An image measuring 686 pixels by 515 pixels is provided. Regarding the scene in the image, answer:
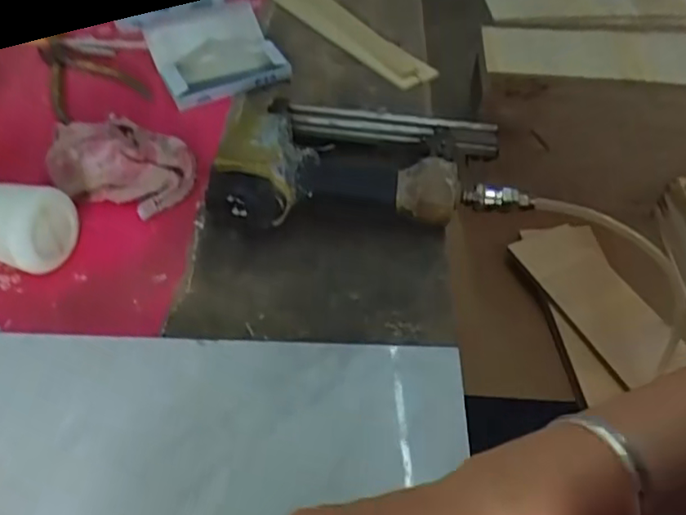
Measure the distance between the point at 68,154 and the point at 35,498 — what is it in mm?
302

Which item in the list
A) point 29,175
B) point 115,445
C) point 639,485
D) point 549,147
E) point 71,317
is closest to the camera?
point 639,485

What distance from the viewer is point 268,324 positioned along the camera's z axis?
0.46m

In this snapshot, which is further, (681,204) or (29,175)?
(681,204)

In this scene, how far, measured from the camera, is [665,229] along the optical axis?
35.39 inches

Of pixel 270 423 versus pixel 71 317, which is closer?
pixel 270 423

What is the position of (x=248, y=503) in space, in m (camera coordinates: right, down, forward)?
(-0.055, 0.142, 0.357)

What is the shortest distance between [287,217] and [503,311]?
1.486 ft

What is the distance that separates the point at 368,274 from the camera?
479 millimetres

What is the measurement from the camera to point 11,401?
39.5 centimetres

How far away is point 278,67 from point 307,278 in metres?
0.28

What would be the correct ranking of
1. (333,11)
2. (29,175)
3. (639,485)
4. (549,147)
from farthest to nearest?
(549,147) → (333,11) → (29,175) → (639,485)

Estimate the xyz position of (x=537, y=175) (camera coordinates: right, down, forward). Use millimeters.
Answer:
(271, -114, 859)

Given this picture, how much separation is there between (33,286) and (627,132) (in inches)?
27.35

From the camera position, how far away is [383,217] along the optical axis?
49.8 centimetres

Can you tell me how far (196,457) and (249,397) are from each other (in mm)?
50

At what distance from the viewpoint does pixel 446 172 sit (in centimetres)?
47.6

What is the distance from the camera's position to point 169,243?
1.664 ft

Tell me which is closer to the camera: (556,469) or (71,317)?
(556,469)

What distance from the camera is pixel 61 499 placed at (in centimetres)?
35.6

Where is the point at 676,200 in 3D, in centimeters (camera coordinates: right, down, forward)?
(47.3, -8.0, 87.5)

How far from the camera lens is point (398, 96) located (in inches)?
25.40

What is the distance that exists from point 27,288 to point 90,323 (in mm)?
68
